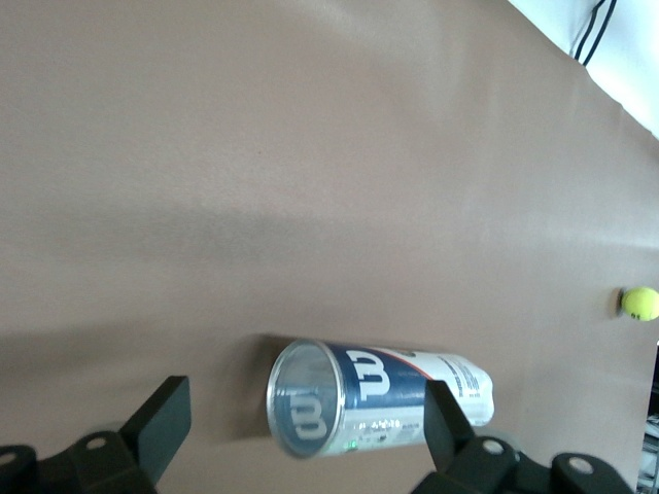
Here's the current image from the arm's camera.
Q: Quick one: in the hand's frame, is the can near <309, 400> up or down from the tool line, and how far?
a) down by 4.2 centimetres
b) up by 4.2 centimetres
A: a
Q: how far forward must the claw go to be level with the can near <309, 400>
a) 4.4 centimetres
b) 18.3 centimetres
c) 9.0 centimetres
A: c
